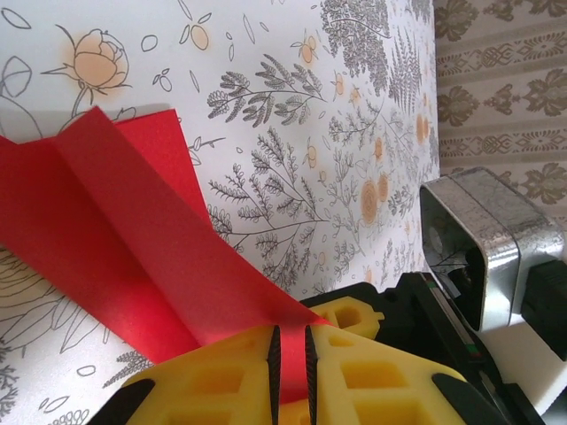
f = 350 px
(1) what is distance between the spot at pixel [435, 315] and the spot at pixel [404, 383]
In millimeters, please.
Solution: roughly 91mm
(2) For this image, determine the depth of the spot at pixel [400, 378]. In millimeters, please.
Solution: Around 66mm.
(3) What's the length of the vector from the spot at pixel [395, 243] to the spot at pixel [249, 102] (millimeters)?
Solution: Roughly 263mm.
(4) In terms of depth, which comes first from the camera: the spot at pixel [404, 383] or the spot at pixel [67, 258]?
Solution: That's the spot at pixel [404, 383].
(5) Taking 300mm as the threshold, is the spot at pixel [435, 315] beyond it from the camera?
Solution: No.
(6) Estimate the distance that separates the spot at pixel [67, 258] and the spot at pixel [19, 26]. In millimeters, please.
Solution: The distance is about 62mm.
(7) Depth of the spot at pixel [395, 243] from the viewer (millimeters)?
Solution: 374mm.
